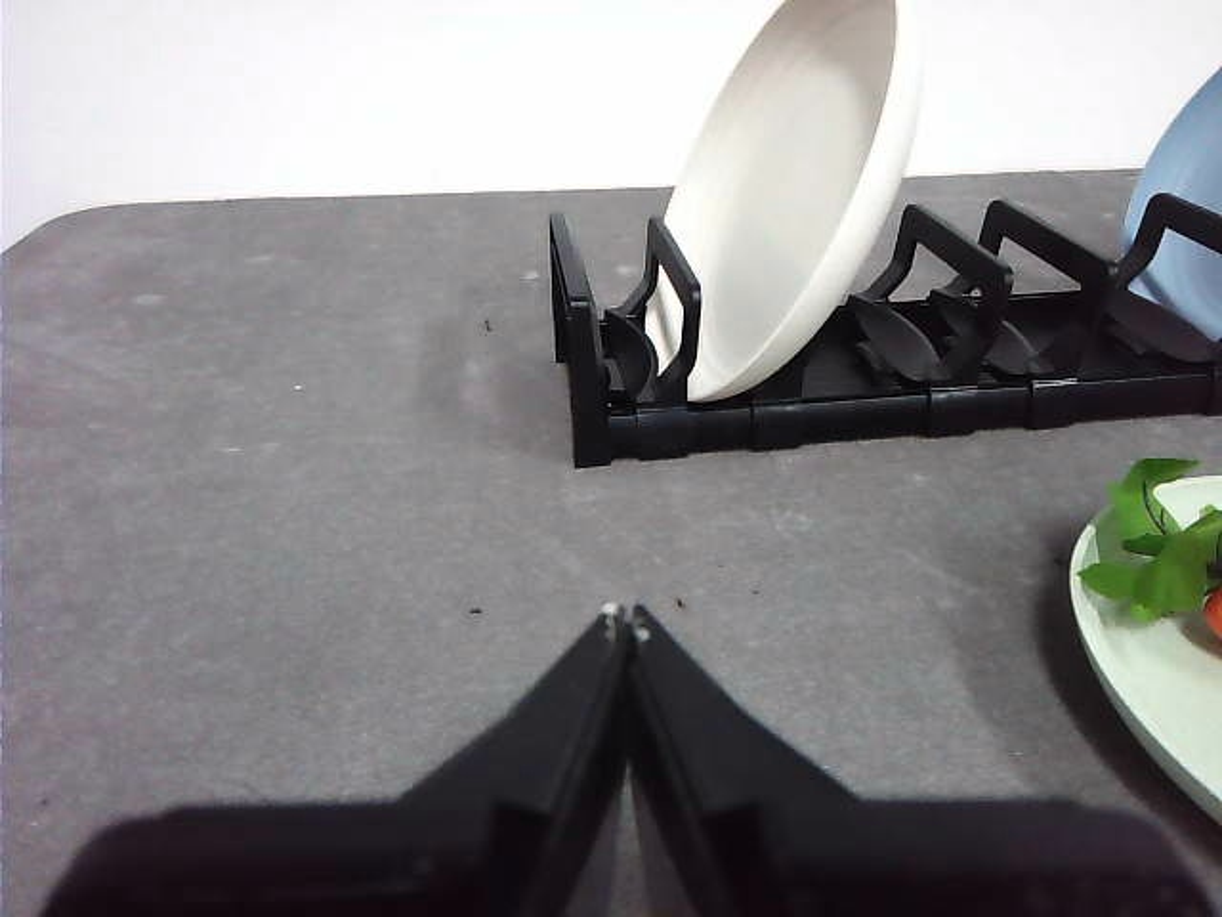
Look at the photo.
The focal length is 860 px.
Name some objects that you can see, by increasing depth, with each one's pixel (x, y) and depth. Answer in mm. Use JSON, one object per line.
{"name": "white plate", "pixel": [1163, 679], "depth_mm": 273}
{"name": "green leafy vegetable", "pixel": [1163, 570], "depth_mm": 278}
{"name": "white plate", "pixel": [789, 182], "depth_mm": 405}
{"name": "black dish rack", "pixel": [940, 342], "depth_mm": 457}

